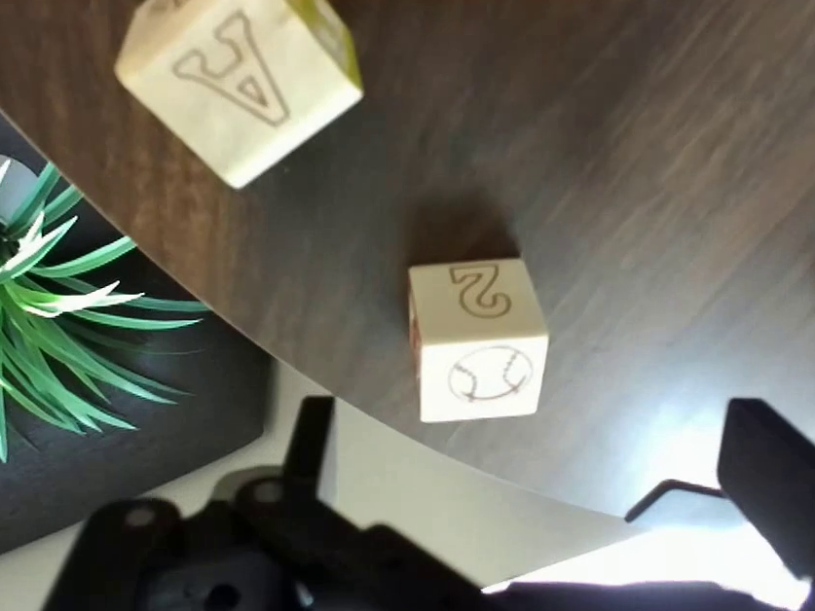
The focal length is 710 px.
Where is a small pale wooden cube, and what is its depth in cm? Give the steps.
Position in the image: (474, 310)
Edges: (473, 262), (486, 417)
Span in pixels = √((486 - 473)² + (417 - 262)²) = 156 px
Physical span ≈ 4.0 cm
Distance = focal length × physical span / span in pixels = 710 × 4.0 / 156 = 18.2 cm
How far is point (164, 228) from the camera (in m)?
0.172
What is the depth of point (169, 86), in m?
0.118
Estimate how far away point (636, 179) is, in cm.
17.5
